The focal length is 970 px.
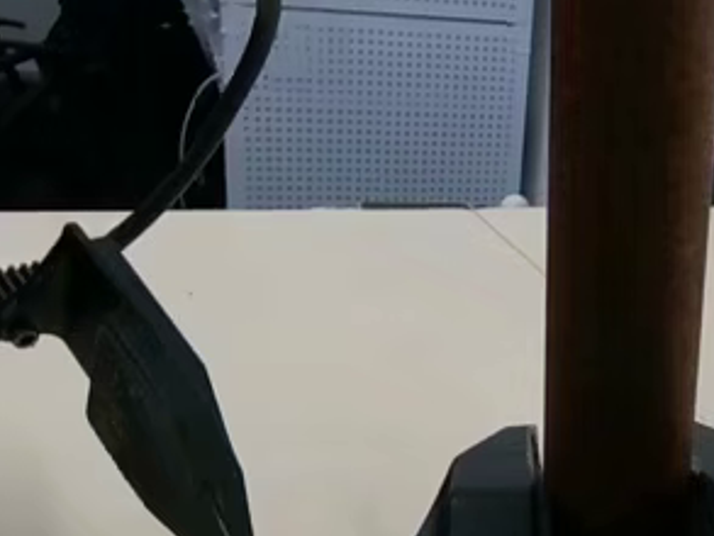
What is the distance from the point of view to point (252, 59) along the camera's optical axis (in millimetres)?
227

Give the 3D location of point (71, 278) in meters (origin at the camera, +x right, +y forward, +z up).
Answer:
(-0.047, 0.170, -0.002)

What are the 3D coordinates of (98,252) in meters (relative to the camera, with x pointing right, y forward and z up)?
(-0.042, 0.169, 0.002)

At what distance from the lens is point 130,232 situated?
228mm

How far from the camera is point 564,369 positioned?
74 mm

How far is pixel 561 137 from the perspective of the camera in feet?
0.236

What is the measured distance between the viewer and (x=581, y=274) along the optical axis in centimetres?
7.2

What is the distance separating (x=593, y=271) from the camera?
0.234 feet

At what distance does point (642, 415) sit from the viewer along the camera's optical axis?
0.072 metres

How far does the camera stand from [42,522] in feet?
1.009

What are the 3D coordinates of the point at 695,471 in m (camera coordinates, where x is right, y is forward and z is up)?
(0.028, 0.075, -0.017)

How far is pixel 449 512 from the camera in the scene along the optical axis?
0.241ft
